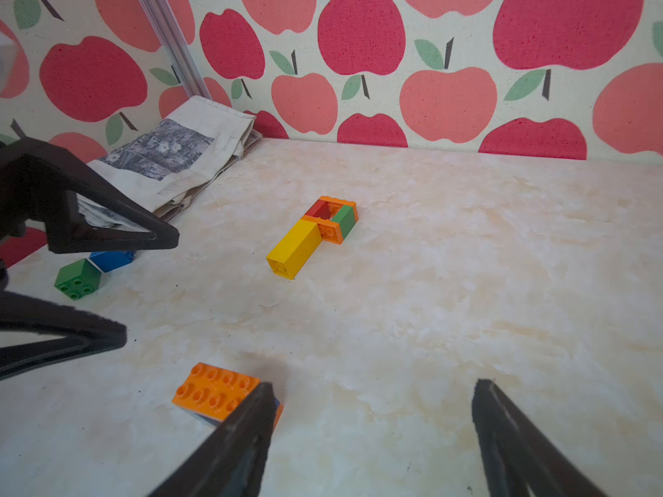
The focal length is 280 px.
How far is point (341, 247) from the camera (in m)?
0.405
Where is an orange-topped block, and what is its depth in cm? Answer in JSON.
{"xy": [213, 390], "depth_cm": 22.1}
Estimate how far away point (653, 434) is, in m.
0.215
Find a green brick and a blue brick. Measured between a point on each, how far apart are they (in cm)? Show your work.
Green brick: pixel (77, 280), depth ≈ 39.2 cm
Blue brick: pixel (108, 261), depth ≈ 42.7 cm
Difference across the image ≈ 2.5 cm
Depth difference = 42.7 - 39.2 = 3.5 cm
Straight-line distance = √(difference across the image² + depth difference²) = √(2.5² + 3.5²) = 4.3 cm
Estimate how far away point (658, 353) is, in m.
0.254
